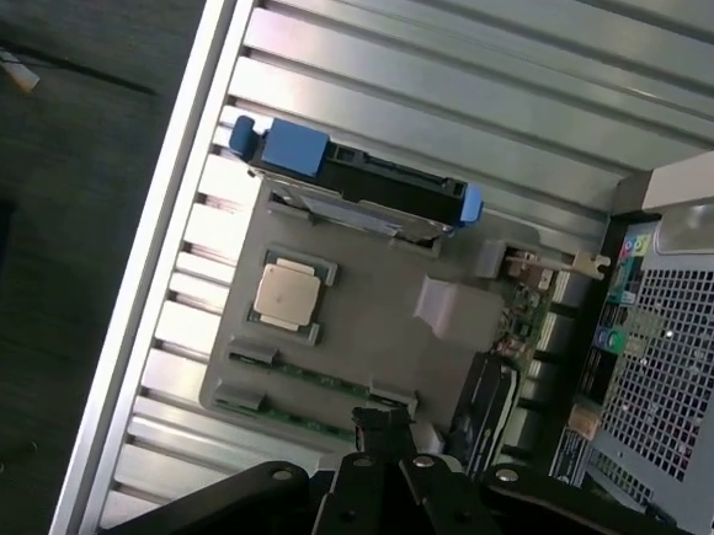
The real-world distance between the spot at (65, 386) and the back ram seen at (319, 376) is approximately 114.6 centimetres.
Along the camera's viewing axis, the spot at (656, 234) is 32.3 centimetres out.
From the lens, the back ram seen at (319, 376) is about 36.7 centimetres away.
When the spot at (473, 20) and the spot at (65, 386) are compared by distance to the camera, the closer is the spot at (473, 20).
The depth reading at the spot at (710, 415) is 23.1 centimetres.
